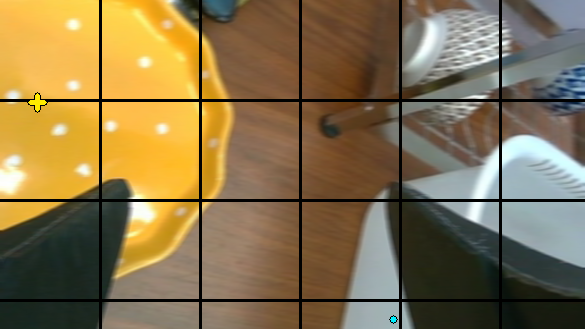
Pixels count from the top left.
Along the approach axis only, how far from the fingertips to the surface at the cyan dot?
~1.2 inches
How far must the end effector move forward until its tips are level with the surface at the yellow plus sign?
~3.7 inches
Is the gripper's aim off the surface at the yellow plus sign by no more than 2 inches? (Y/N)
N
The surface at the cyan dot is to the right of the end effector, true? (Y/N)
Y
